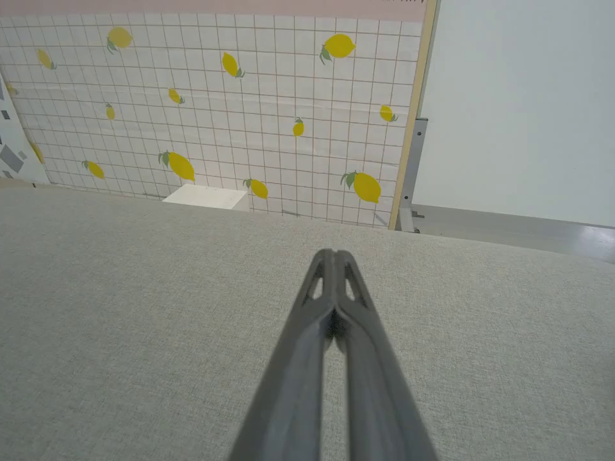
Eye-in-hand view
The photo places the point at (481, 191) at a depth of 1012 mm.
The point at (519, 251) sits 404 mm from the camera.
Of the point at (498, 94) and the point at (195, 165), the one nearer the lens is the point at (498, 94).
